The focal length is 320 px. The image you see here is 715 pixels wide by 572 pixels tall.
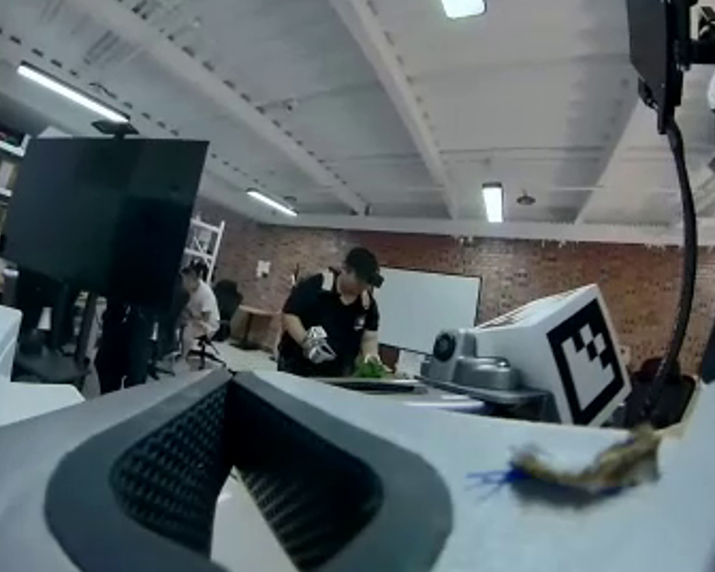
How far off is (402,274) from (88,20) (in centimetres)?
400.9

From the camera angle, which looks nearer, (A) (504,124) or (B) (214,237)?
(A) (504,124)

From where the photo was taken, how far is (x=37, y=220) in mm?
1060

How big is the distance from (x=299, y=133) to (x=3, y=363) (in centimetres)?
350.5

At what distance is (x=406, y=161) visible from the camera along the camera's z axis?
3.696 metres

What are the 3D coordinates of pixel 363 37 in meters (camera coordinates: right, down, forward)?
(0.122, -1.477, 1.608)

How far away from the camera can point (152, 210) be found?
1.068 m

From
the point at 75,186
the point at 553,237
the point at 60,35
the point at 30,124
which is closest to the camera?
the point at 75,186

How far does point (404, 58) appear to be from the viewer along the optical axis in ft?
6.661

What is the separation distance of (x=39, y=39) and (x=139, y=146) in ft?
8.811

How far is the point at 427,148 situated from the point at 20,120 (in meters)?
4.981

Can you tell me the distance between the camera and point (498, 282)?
192.39 inches

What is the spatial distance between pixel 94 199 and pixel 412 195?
4.262 m

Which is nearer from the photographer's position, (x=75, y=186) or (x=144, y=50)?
(x=75, y=186)

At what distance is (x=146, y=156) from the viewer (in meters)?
1.064

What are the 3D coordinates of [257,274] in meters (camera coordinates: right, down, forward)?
(-1.687, -0.166, 5.323)

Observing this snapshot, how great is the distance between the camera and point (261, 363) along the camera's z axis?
192.60 inches

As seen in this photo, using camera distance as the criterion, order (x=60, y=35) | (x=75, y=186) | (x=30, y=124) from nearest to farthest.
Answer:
1. (x=75, y=186)
2. (x=60, y=35)
3. (x=30, y=124)

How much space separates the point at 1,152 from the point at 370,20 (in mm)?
3790

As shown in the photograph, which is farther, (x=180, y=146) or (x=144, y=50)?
(x=144, y=50)

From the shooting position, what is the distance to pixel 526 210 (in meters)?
4.577

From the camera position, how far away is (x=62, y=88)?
170.9 centimetres

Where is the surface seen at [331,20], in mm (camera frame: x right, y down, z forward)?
(-70, -1726, 1673)
